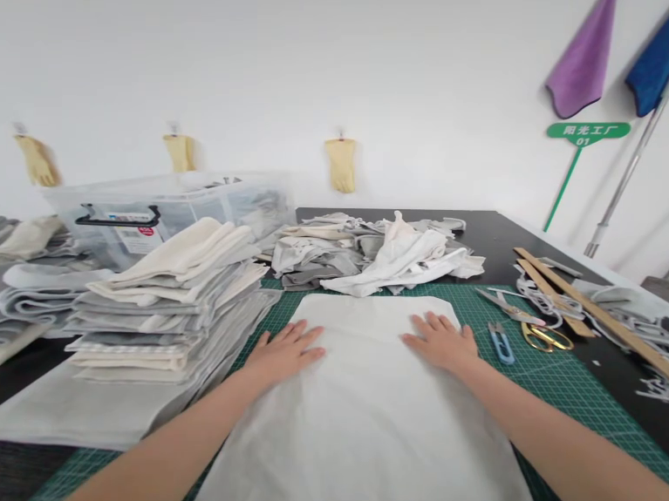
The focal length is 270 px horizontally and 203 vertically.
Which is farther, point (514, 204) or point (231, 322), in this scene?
point (514, 204)

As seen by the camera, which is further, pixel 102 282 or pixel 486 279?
pixel 486 279

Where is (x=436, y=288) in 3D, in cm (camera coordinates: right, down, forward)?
(23.2, 11.4, 59.0)

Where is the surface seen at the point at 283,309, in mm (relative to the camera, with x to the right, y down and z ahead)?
(-97, 152, 546)

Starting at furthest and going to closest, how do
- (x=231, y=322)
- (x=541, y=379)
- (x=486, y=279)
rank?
(x=486, y=279) > (x=231, y=322) > (x=541, y=379)

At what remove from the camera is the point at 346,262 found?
68.7 cm

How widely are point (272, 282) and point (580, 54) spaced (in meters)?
1.399

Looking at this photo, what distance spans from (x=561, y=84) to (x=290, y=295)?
1.327m

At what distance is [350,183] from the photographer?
1.210 m

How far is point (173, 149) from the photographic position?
4.268ft

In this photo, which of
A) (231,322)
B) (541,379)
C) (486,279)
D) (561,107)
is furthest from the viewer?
(561,107)

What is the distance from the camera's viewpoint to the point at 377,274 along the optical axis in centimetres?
56.7

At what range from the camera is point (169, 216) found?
657 millimetres

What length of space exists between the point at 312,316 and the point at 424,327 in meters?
0.203

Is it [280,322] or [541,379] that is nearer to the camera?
[541,379]

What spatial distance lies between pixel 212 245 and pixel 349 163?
92.6 centimetres

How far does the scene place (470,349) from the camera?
0.392 meters

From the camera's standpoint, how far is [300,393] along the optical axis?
363 mm

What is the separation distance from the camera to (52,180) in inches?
68.27

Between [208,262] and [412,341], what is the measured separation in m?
0.343

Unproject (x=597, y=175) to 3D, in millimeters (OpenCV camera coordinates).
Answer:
(1167, -441, 1045)

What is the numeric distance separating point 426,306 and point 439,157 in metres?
0.911

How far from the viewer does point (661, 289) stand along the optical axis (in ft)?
3.751
